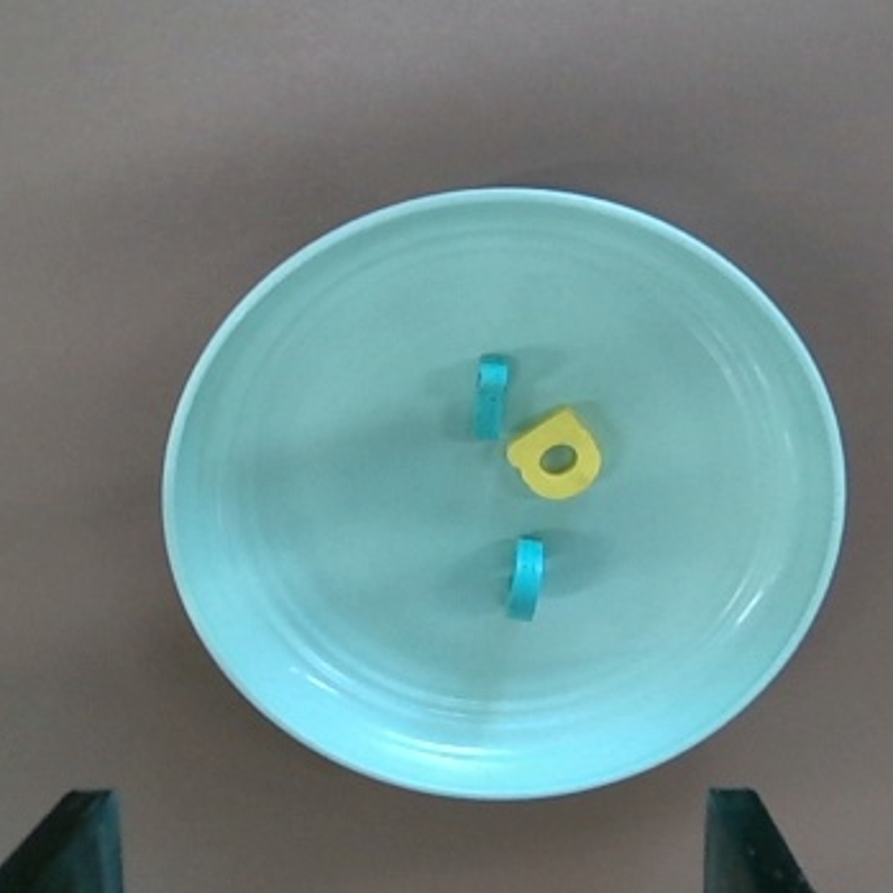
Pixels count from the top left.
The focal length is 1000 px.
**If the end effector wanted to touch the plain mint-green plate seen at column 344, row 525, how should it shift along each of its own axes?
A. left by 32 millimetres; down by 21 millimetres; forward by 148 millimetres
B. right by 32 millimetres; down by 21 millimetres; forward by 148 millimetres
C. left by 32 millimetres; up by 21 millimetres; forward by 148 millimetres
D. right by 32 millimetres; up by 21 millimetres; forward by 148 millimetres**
C

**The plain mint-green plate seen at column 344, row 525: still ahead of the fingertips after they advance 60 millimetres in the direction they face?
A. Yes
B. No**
A

